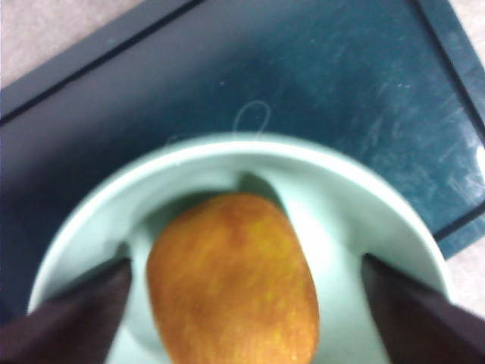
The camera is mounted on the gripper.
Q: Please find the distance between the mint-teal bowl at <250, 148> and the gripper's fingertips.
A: Approx. 4.2 centimeters
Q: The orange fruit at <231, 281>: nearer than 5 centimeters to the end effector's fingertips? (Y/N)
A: Y
